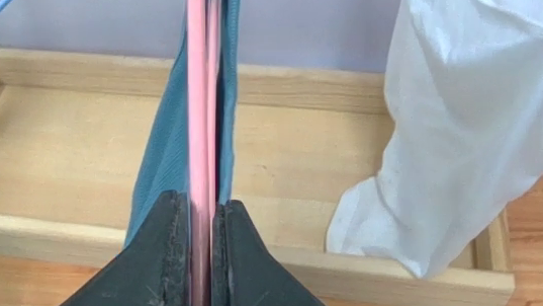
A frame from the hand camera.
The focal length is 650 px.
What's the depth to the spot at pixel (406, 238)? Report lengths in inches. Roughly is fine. 23
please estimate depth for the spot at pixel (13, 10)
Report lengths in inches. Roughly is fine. 28
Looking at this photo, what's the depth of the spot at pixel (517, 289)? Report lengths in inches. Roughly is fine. 24
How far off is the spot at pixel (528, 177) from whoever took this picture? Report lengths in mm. 414
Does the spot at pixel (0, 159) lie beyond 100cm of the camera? No.
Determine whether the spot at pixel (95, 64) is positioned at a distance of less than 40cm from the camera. No.
